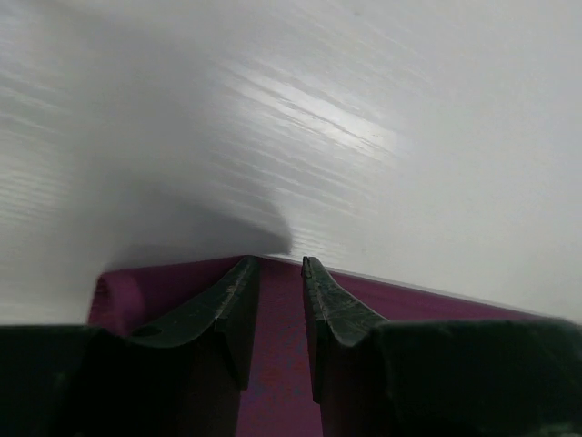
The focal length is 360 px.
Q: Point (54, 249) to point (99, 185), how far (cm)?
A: approx 2.7cm
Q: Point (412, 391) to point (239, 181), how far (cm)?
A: approx 11.3cm
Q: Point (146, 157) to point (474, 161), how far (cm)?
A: approx 15.2cm
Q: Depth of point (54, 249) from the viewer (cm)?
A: About 11.8cm.
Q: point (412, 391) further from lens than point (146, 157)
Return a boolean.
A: false
